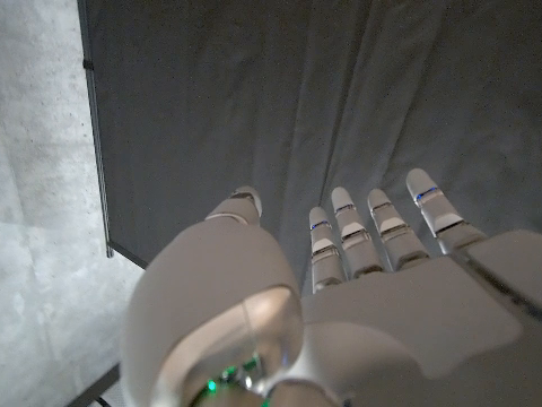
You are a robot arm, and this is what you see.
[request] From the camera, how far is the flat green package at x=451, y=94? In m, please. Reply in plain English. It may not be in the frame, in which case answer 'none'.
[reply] none
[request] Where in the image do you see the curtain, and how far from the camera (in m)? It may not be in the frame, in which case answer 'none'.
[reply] x=388, y=92, 0.396 m
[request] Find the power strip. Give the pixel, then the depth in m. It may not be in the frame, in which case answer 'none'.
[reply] none
